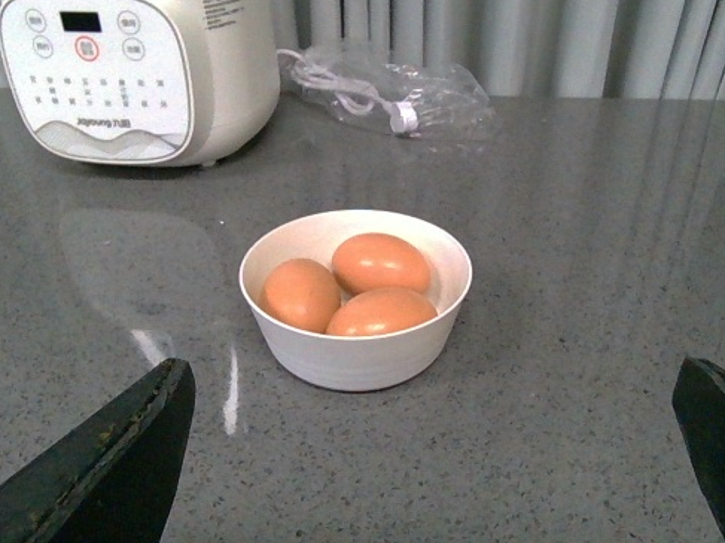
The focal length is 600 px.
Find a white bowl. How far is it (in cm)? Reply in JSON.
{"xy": [332, 362], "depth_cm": 27.1}
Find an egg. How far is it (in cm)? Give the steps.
Location: (384, 310)
Endpoints: (330, 319), (430, 303)
Size in pixels = √((430 - 330)² + (319 - 303)²) = 101 px
Physical size ≈ 4.9 cm
Distance from the camera = focal length · physical size / size in pixels = 600 · 4.9 / 101 = 29.1 cm
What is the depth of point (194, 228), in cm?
43.1
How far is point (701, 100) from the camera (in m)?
0.713
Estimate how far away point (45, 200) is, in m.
0.470
